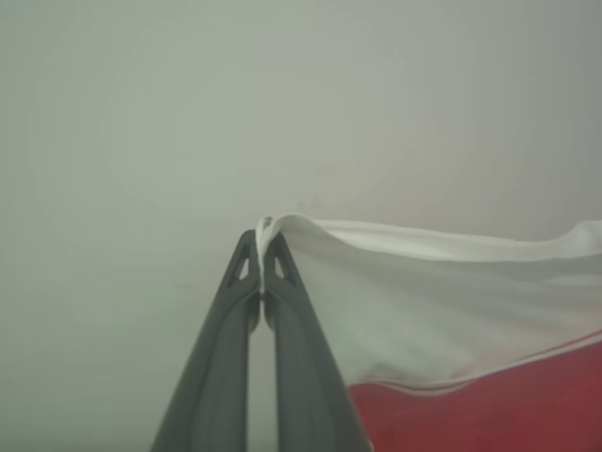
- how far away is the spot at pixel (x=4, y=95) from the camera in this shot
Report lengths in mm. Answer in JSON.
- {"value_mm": 247}
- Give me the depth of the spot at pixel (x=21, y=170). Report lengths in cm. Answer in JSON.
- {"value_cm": 26.1}
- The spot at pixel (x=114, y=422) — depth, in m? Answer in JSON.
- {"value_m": 0.410}
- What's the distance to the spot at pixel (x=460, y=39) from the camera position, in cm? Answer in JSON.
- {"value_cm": 27.4}
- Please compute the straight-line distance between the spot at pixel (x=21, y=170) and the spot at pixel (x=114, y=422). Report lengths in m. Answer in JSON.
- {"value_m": 0.365}
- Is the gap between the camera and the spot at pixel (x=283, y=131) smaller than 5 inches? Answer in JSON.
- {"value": false}
